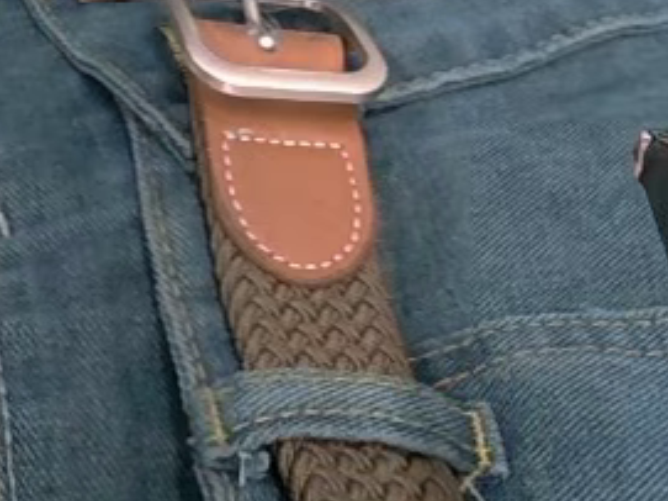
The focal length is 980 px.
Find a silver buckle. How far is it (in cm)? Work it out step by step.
Pixel: (358, 85)
Edges: (178, 36), (382, 58)
Apparent size = sqrt((382 - 178)^2 + (58 - 36)^2) = 205 px
Actual size ≈ 4.1 cm
Depth = focal length * actual size / apparent size = 980 * 4.1 / 205 = 19.6 cm
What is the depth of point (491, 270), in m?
0.173
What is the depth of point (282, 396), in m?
0.146
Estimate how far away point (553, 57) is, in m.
0.205
